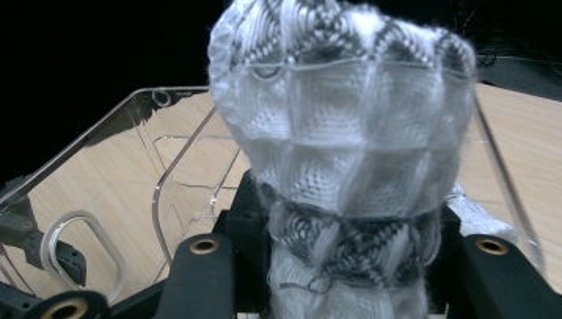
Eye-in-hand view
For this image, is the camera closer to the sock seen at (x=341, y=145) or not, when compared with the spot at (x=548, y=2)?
Yes.
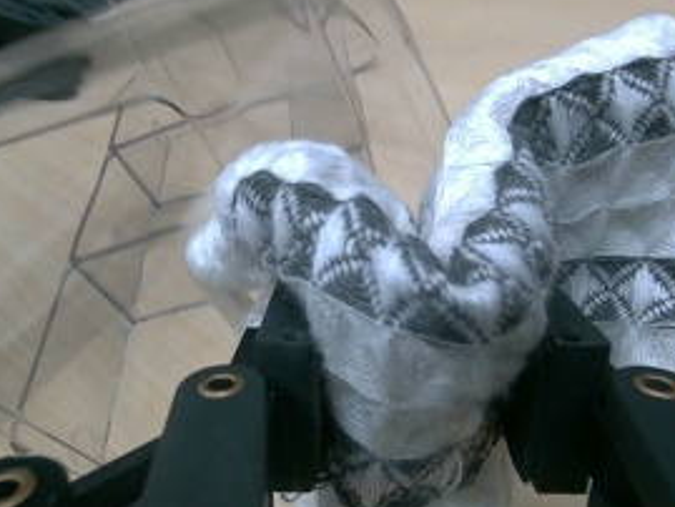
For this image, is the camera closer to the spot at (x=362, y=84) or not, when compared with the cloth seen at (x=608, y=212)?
No.
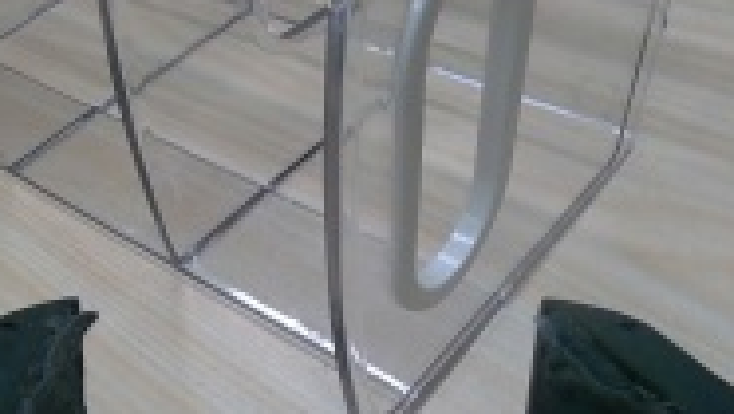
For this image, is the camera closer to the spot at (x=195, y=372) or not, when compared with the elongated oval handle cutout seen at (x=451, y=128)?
Yes.
